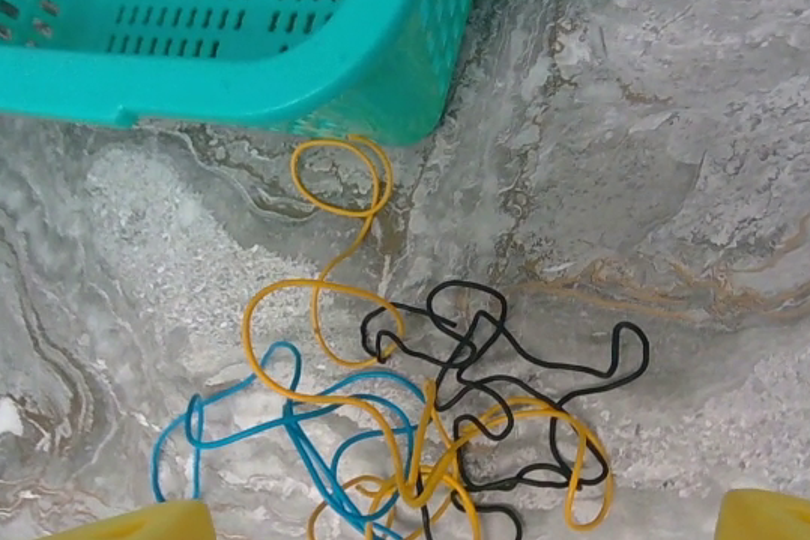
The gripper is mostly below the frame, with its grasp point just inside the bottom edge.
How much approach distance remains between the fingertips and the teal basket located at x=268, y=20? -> 8.2 in
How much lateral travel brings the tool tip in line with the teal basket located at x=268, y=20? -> left 3.2 in
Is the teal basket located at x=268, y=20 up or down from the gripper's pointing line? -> up
